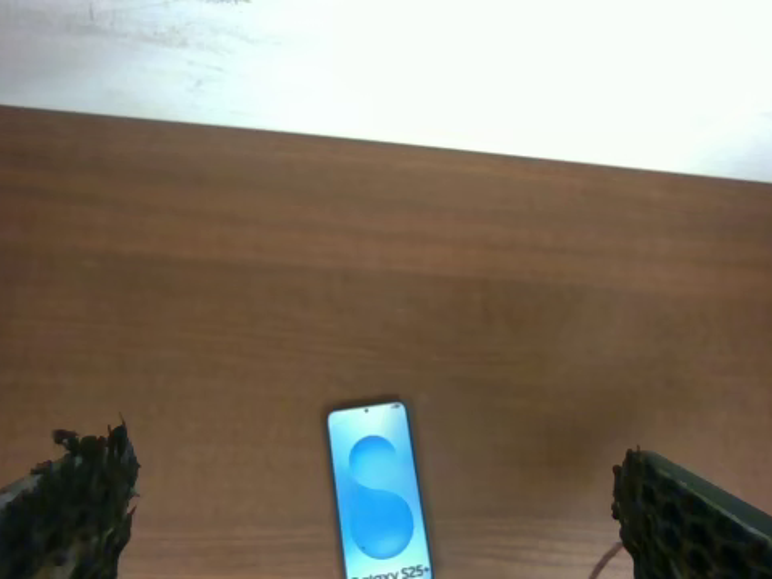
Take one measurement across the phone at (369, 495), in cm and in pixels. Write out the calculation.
Physical size ≈ 7.1 cm
Edges: (337, 500), (417, 488)
Apparent size = √((417 - 337)² + (500 - 488)²) = 81 px
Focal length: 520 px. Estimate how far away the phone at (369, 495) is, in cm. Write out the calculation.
Depth = focal length × physical size / apparent size = 520 × 7.1 / 81 = 45.6 cm
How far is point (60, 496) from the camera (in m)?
0.075
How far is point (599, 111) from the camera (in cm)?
50.9
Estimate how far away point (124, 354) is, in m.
0.470
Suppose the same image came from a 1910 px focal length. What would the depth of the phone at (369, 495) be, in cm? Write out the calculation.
Depth = focal length × physical size / apparent size = 1910 × 7.1 / 81 = 167.4 cm
